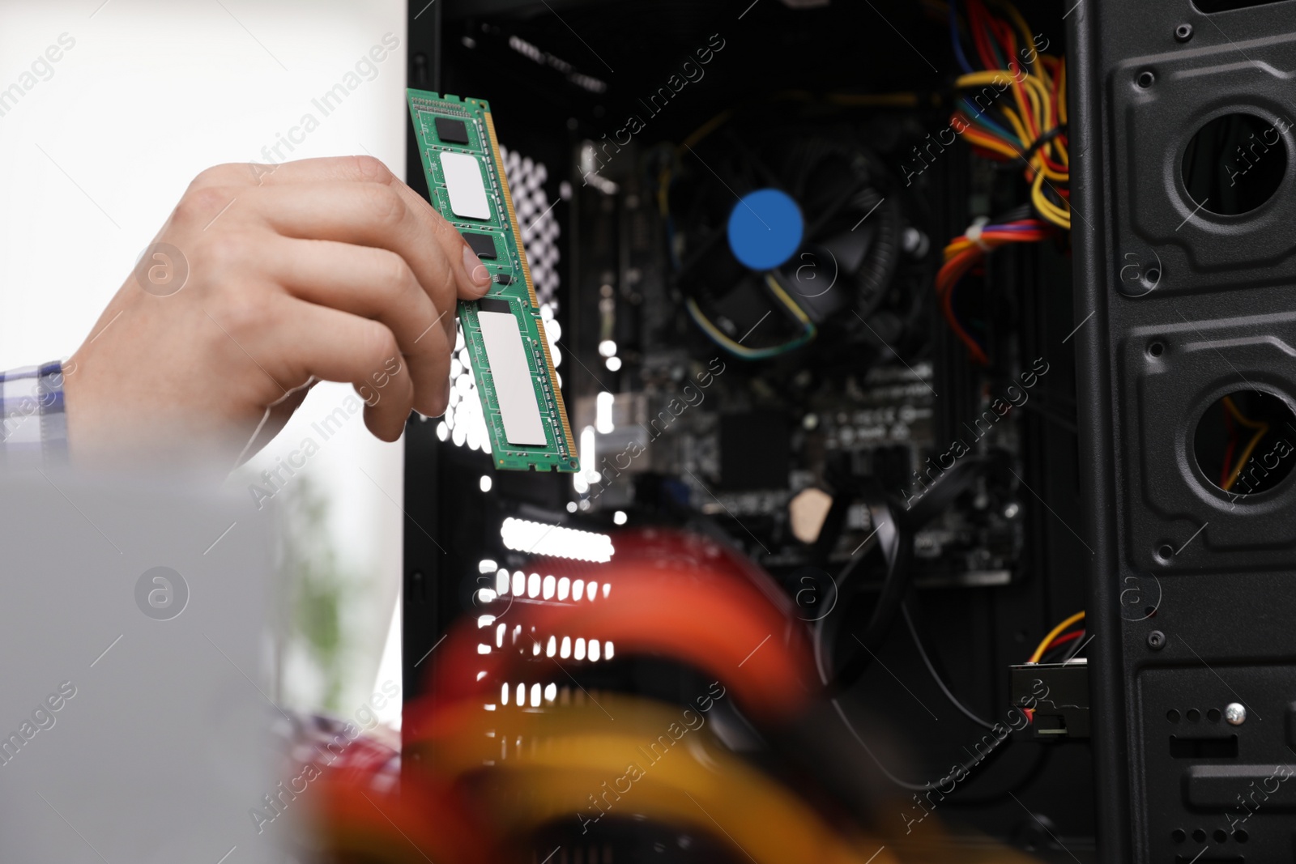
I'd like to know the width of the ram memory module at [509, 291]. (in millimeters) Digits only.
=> 25
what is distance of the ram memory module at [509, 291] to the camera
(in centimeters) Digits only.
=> 60.1
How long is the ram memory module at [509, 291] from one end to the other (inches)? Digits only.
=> 5.0
